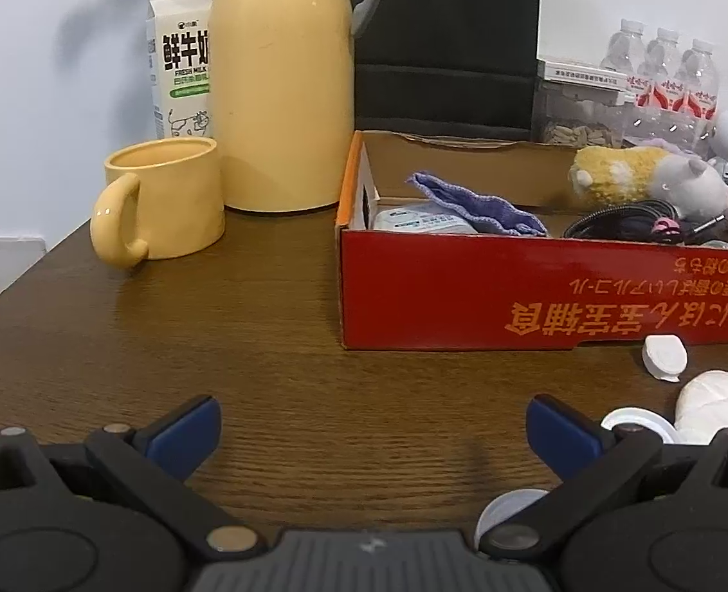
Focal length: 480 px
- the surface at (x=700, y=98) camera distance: 52.3 cm
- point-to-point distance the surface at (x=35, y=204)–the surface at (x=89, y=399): 74.0 cm
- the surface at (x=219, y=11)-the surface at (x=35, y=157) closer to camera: The surface at (x=219, y=11)
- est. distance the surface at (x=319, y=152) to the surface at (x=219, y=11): 16.0 cm
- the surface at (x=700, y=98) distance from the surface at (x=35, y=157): 109.3 cm
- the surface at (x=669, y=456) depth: 8.1 cm
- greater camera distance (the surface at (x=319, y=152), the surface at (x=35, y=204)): The surface at (x=35, y=204)
